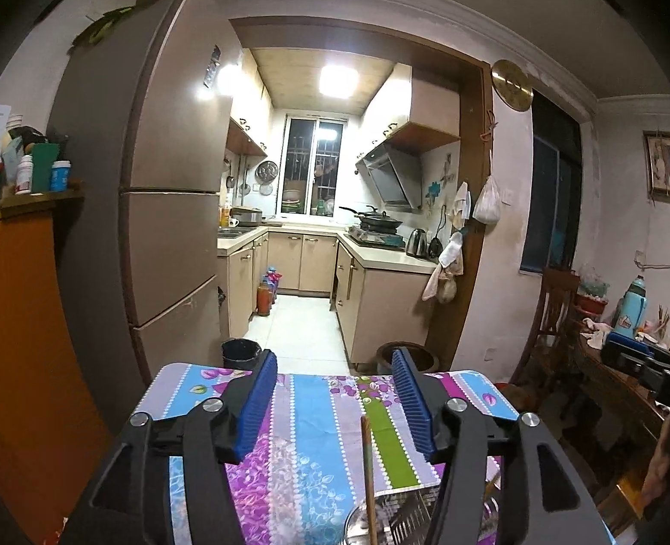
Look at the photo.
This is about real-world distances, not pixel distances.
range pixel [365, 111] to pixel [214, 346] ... 2.91m
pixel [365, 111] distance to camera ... 2.70m
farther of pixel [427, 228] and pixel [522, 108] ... pixel [427, 228]
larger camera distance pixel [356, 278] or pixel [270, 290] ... pixel [270, 290]
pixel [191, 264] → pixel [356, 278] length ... 1.12m
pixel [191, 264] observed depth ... 0.82m
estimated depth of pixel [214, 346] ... 1.06m
